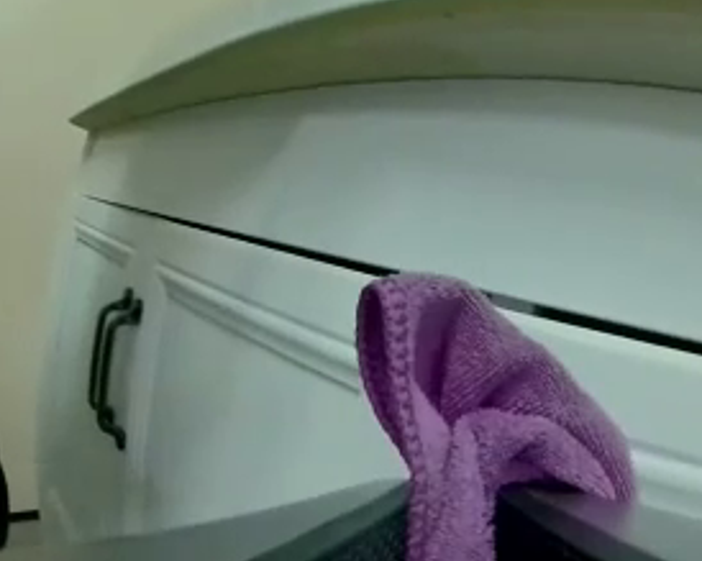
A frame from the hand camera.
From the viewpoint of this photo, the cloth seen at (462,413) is 9.5 cm away.
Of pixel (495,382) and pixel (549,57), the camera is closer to pixel (495,382).
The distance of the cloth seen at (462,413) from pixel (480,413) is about 0.5 cm.
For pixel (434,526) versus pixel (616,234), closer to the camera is pixel (434,526).
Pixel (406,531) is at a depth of 8.7 cm.
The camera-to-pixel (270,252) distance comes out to 22.0 cm.
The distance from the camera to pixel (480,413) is 9.3 cm.
